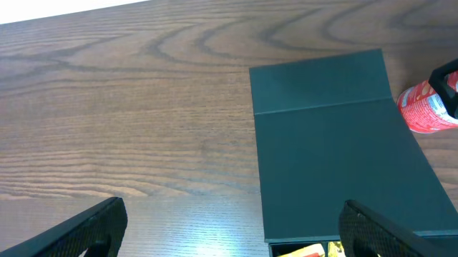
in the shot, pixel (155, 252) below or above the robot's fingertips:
below
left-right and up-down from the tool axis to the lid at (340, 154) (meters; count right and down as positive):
[0.142, 0.088]
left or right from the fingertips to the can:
right
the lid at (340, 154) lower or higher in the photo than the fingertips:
higher
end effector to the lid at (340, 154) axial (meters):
0.182
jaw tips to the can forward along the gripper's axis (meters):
0.186
